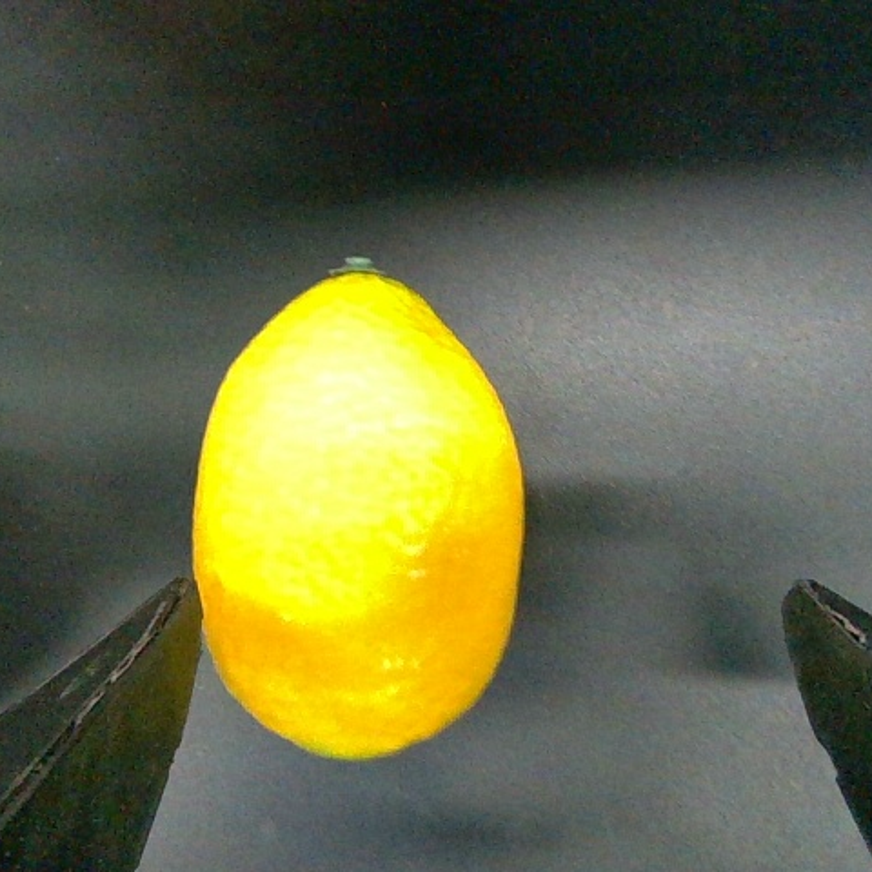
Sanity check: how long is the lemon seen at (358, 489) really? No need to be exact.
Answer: It measures roughly 3 inches.
